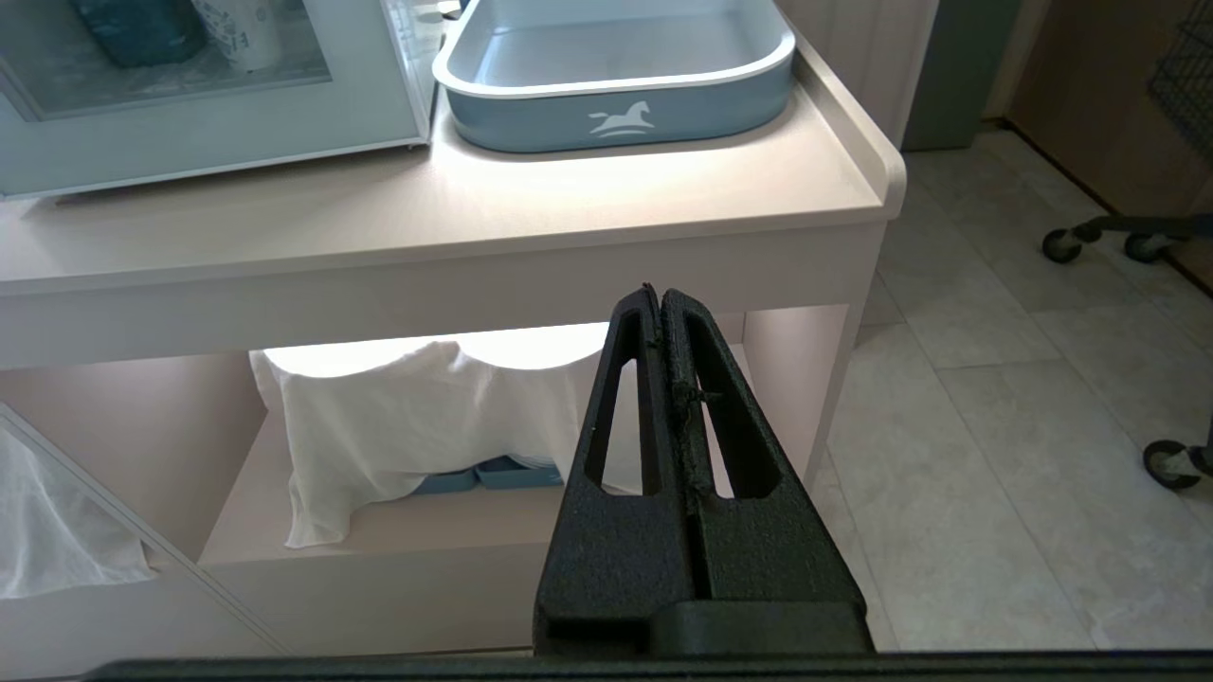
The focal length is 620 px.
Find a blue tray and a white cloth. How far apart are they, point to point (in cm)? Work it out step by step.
Blue tray: pixel (440, 484), depth ≈ 87.5 cm
White cloth: pixel (69, 547), depth ≈ 83.1 cm
Difference in the image plane ≈ 49.3 cm
Depth difference = 87.5 - 83.1 = 4.4 cm
Straight-line distance = √(difference in the image plane² + depth difference²) = √(49.3² + 4.4²) = 49.5 cm
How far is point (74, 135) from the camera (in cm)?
52.2
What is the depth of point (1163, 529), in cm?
118.5
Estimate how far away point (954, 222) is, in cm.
181.2
